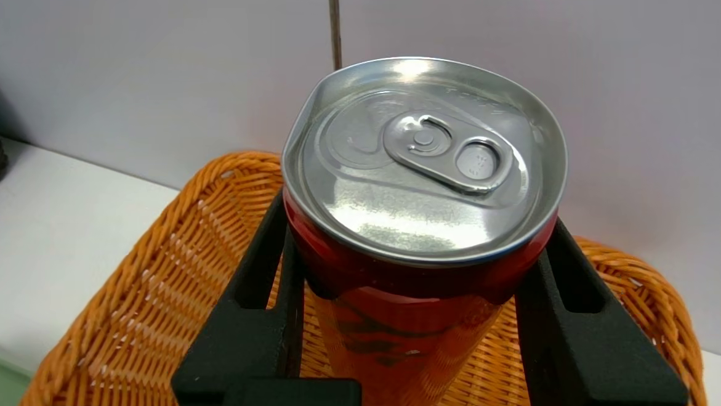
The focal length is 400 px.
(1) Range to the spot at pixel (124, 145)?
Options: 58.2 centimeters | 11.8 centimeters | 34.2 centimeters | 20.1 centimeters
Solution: 34.2 centimeters
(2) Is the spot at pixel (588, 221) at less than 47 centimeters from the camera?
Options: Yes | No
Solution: Yes
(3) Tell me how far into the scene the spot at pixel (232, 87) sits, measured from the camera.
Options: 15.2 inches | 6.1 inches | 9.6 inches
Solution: 9.6 inches
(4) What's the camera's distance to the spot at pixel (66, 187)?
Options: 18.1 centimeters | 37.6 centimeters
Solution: 37.6 centimeters
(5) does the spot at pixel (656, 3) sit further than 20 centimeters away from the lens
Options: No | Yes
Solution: No
